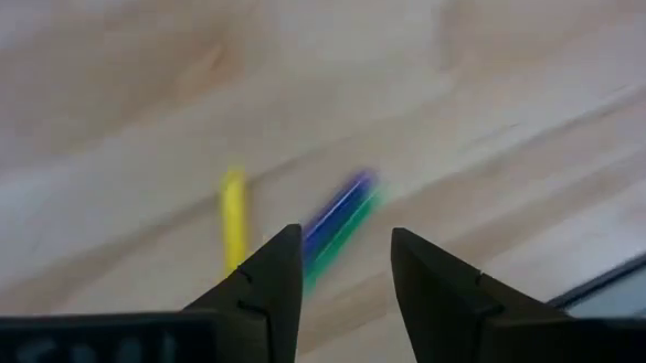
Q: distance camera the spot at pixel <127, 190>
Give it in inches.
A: It's about 6.4 in away.
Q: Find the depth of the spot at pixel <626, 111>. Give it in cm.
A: I'd estimate 22.1 cm.
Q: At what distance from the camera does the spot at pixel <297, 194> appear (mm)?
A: The camera is 185 mm from the spot at pixel <297, 194>.
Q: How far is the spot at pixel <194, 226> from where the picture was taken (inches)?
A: The camera is 7.0 in from the spot at pixel <194, 226>.
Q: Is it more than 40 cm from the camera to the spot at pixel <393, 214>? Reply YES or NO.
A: NO.
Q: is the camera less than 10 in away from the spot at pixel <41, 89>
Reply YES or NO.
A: YES.
